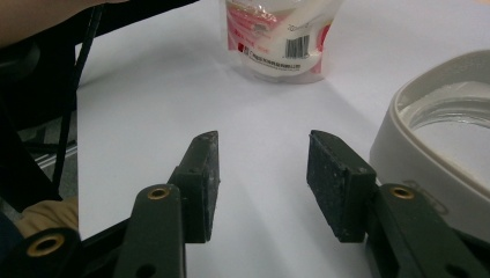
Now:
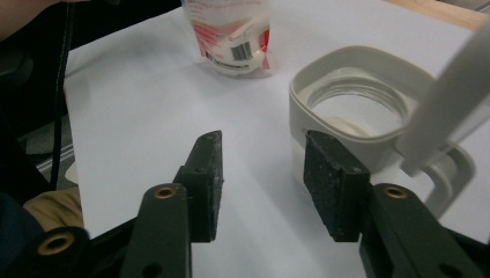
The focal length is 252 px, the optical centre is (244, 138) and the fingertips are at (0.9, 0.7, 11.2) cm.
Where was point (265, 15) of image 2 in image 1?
[336, 5]
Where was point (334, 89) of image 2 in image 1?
[439, 113]
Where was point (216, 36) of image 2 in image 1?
[268, 23]
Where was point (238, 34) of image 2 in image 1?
[303, 23]
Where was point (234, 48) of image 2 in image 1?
[291, 40]
